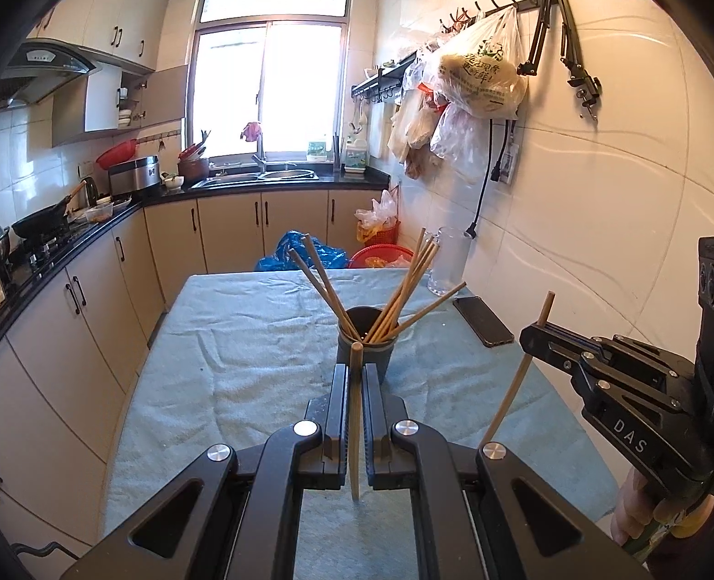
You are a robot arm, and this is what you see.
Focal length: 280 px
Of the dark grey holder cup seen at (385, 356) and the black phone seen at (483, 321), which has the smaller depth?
the dark grey holder cup
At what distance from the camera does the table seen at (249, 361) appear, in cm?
42.0 cm
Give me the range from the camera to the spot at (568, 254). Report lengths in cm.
49.8 cm
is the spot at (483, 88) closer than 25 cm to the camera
no
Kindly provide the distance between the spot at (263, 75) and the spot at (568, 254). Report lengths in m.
2.127 m
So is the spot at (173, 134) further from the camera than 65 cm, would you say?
yes
